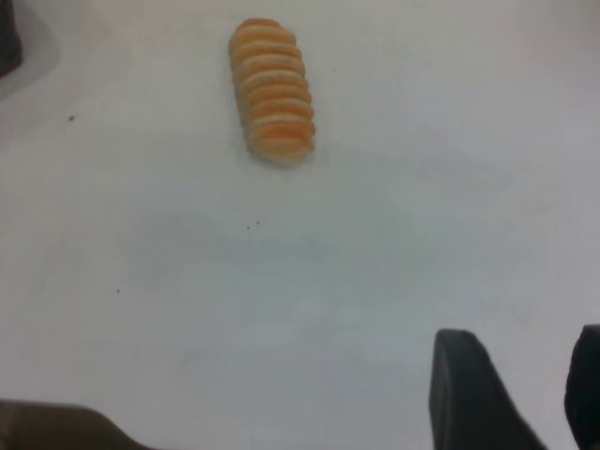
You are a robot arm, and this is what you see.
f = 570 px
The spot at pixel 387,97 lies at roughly 0.538 meters from the camera.
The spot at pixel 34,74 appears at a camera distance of 0.533 meters.
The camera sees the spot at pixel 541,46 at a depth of 0.573 meters.
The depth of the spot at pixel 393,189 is 0.494 meters.
